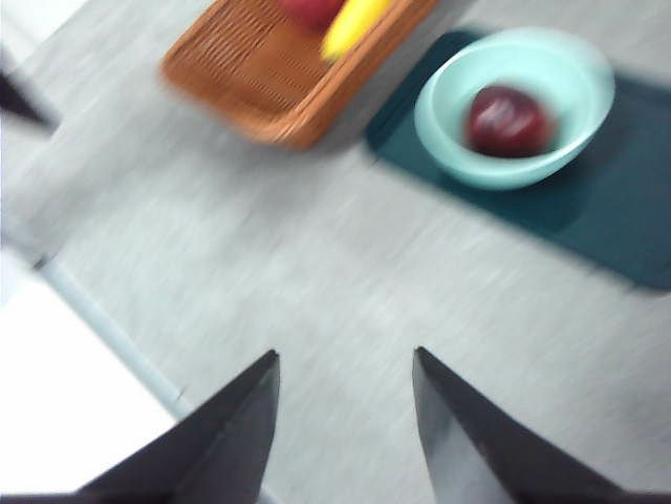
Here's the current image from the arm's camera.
fingertips to the right of the glossy maroon plum located at 506,125?
no
If the goal is to move the gripper toward the dark green tray located at 604,207, is the correct sideways direction left or right?
right
Is the bowl located at 550,65 to the right or left of the gripper in the image?
right
Relative to the dark green tray located at 604,207, is the glossy maroon plum located at 506,125 up or down in the image?
up
